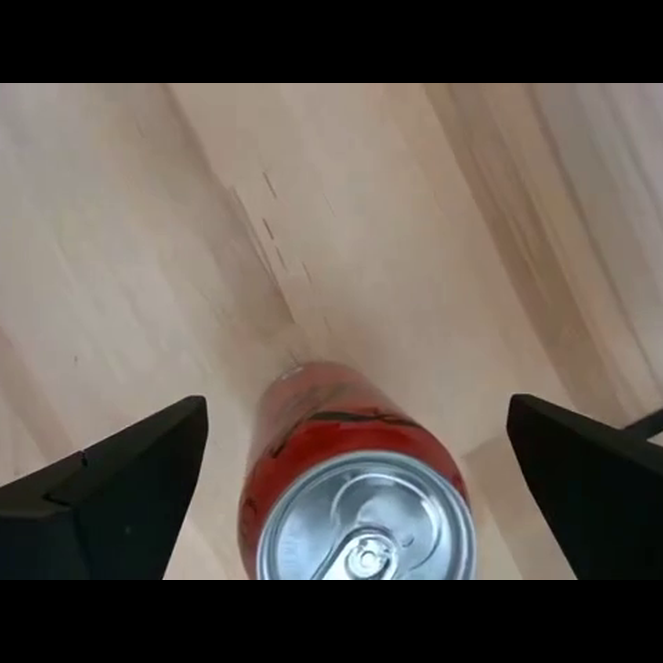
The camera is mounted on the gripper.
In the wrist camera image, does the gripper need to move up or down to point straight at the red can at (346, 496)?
As shown by the wrist cam, the gripper reaches the red can at (346, 496) in aim by moving down.
